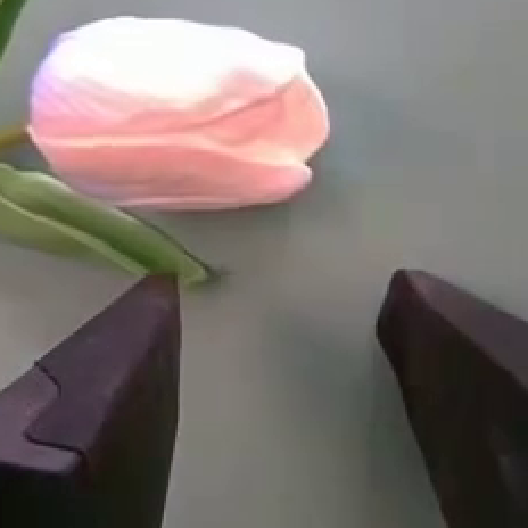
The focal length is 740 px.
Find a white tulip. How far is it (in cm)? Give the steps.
Position in the image: (178, 114)
Opposite edges: (31, 107), (328, 122)
Span in pixels = sqrt((328 - 31)^2 + (122 - 107)^2) = 297 px
Actual span: about 4.1 cm
Depth = focal length * actual span / span in pixels = 740 * 4.1 / 297 = 10.2 cm
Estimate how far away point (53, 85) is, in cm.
10.0
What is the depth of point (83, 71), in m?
0.099
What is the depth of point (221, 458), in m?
0.121
